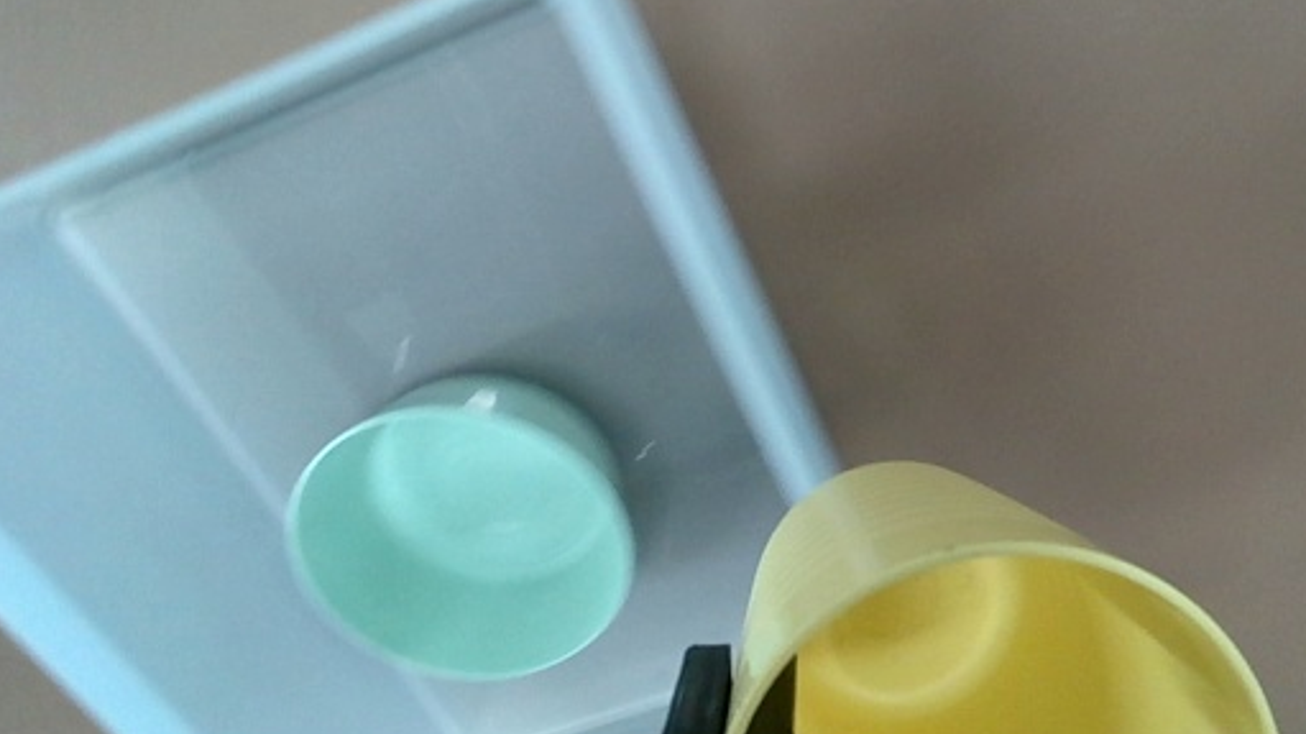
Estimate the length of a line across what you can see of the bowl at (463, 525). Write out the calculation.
Physical size: about 12.0 cm
Edge pixels: (325, 613), (611, 465)
Size in the image = sqrt((611 - 325)^2 + (613 - 465)^2) = 322 px
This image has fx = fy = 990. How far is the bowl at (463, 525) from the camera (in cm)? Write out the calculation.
Depth = focal length * physical size / size in the image = 990 * 12.0 / 322 = 36.9 cm
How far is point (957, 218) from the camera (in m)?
0.357
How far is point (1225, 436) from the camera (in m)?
0.400
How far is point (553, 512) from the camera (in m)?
0.408
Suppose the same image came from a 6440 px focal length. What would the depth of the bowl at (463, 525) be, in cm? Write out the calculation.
Depth = focal length * physical size / size in the image = 6440 * 12.0 / 322 = 240.0 cm
